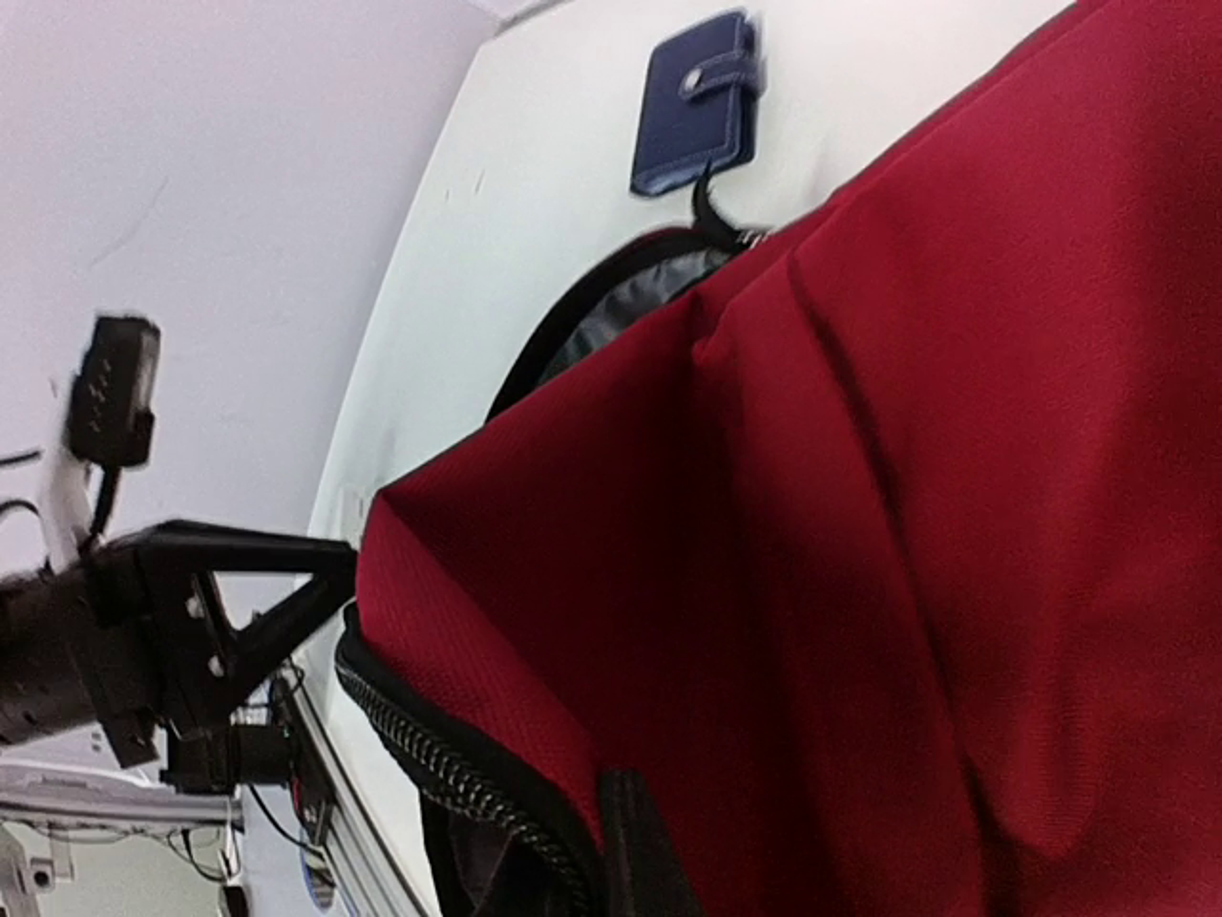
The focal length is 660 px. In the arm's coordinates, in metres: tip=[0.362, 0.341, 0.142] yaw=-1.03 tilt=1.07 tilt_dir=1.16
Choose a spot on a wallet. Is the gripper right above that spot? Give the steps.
Wallet: at (701, 85)
Where the gripper would land: (611, 789)
Error right in the picture ≈ -0.046 m, ignoring height (the point only appears right of the landing spot because of the viewpoint)
Error up in the picture ≈ 0.297 m
Picture right, in the arm's axes = (cos(yaw), sin(yaw)) = (cos(-1.03), sin(-1.03)) = (0.515, -0.857)
Picture up, in the arm's axes = (-sin(yaw), cos(yaw)) = (0.857, 0.515)
Move = error right × picture right + error up × picture up = -0.046 × (0.515, -0.857) + 0.297 × (0.857, 0.515) = (0.231, 0.192) m
Goal = tip + move = (0.362, 0.341) + (0.231, 0.192) = (0.593, 0.533) m
Distance to move = √(0.231² + 0.192²) = 0.300 m
Lined up (within 0.02 m)? 0.300 ≥ 0.02, so no
